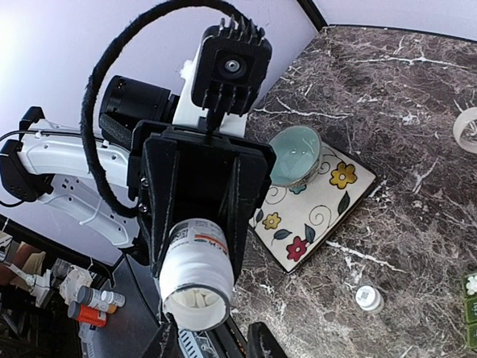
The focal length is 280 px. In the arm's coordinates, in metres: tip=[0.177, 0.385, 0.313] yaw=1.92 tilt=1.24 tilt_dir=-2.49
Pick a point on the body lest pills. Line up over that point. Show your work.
Body lest pills: at (195, 301)
Spot straight below the gripper: (369, 350)
Gap right in the picture ≈ -0.003 m
Gap up in the picture ≈ 0.013 m
Picture right, in the arm's axes = (cos(yaw), sin(yaw)) = (cos(1.92), sin(1.92)) = (-0.342, 0.940)
Picture up, in the arm's axes = (-sin(yaw), cos(yaw)) = (-0.940, -0.342)
Move = gap right × picture right + gap up × picture up = -0.003 × (-0.342, 0.940) + 0.013 × (-0.940, -0.342) = (-0.011, -0.007) m
Target = tip + move = (0.177, 0.385) + (-0.011, -0.007) = (0.166, 0.378) m
Length of the move = √((-0.011)² + (-0.007)²) = 0.013 m
Lined up before the move (within 0.02 m)? 0.013 < 0.02, so yes
